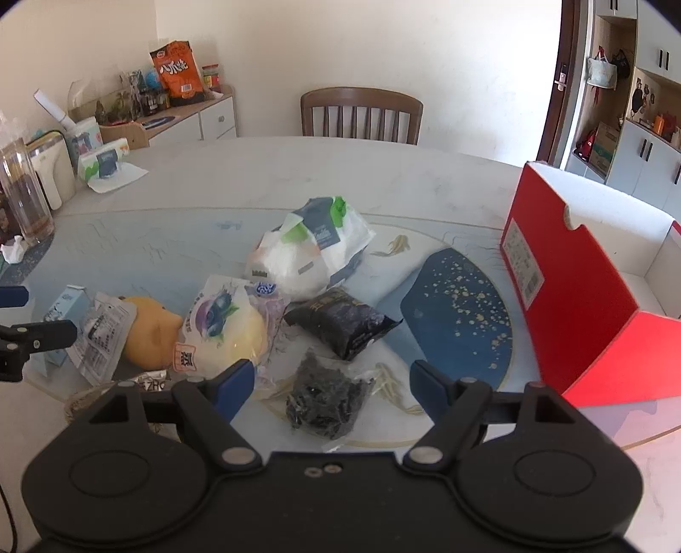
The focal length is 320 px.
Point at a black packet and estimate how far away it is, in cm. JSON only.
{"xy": [343, 321], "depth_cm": 20.9}
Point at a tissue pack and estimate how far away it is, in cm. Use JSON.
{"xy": [104, 163], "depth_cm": 45.9}
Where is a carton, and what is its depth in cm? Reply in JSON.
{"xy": [64, 312], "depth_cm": 20.6}
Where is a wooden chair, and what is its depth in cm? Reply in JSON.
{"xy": [361, 97], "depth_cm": 100.9}
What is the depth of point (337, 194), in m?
0.408
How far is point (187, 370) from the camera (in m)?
0.186
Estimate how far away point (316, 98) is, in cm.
100.9
